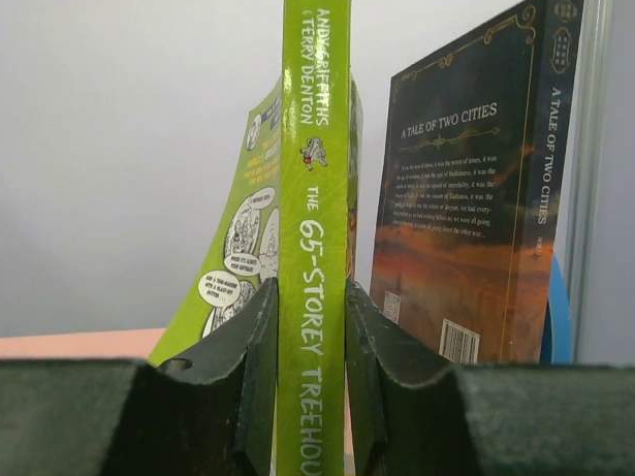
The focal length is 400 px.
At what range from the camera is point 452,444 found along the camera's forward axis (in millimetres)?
42

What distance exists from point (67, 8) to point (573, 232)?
0.880 metres

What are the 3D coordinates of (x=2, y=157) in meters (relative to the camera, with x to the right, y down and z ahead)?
(-0.411, -0.105, 0.523)

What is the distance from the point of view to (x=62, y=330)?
1.847ft

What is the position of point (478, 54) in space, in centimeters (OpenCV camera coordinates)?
(8.4, -9.6, 20.8)

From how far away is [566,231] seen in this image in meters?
0.746

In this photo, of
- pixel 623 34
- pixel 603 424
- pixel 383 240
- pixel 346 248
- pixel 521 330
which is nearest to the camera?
pixel 603 424

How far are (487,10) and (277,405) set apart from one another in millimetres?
766

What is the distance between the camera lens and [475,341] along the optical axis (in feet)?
0.657

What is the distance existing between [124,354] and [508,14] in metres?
0.322

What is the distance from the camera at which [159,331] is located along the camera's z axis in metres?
0.338

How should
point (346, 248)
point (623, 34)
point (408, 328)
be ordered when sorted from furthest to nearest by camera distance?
point (623, 34), point (408, 328), point (346, 248)

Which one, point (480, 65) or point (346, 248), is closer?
point (346, 248)

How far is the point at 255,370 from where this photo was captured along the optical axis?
0.259 feet

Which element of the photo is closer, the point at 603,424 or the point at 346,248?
the point at 603,424

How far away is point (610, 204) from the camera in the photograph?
2.258ft

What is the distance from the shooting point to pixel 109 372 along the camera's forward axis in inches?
1.32

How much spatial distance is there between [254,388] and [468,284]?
0.160 metres

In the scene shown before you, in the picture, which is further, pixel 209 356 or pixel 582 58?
pixel 582 58

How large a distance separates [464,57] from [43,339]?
0.363m

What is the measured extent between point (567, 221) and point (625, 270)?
126 millimetres

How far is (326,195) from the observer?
130 millimetres

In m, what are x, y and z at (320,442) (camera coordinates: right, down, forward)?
(0.001, 0.062, 0.122)
